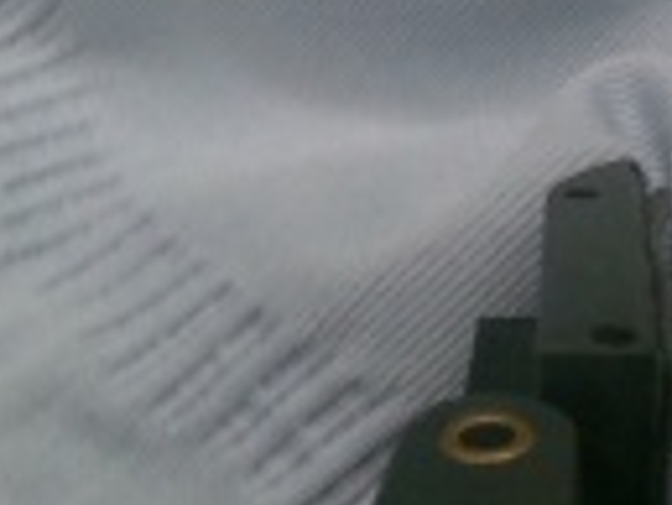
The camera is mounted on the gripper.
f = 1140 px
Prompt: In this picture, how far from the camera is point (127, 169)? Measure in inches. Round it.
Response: Roughly 7 inches from the viewpoint.

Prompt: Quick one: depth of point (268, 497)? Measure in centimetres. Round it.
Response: I'd estimate 13 centimetres.

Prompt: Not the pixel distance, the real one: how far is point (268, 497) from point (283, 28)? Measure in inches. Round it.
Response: I'd say 3 inches.

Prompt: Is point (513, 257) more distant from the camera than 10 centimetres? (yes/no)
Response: Yes.

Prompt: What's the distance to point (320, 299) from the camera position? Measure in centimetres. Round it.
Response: It's roughly 15 centimetres from the lens.

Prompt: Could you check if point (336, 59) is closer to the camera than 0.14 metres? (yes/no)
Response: No.

